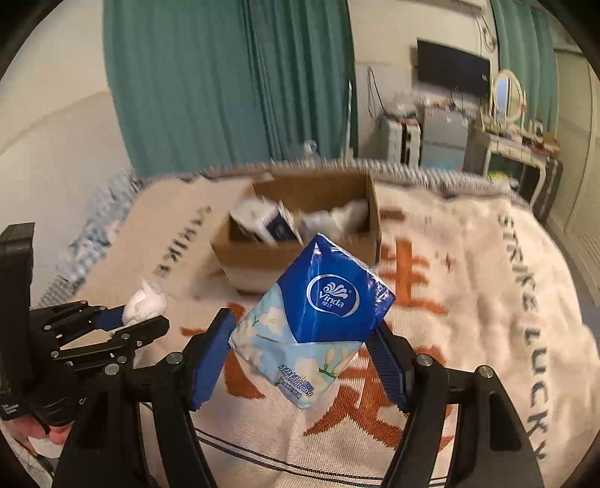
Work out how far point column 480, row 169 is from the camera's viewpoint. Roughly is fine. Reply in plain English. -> Along the camera's viewing axis, point column 480, row 169 is 145 centimetres out.
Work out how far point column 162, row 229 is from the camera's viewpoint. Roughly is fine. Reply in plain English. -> Along the camera's viewing axis, point column 162, row 229 is 51 centimetres out.
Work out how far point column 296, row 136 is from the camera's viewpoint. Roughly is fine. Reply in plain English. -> Along the camera's viewing axis, point column 296, row 136 is 212 centimetres out.
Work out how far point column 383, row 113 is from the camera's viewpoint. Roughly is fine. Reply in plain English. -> Along the camera's viewing axis, point column 383, row 113 is 170 centimetres out.
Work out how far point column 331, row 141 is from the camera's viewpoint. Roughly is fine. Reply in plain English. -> Along the camera's viewing axis, point column 331, row 141 is 208 centimetres out.
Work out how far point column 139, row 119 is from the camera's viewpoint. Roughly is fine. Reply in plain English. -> Along the camera's viewing axis, point column 139, row 119 is 79 centimetres out.
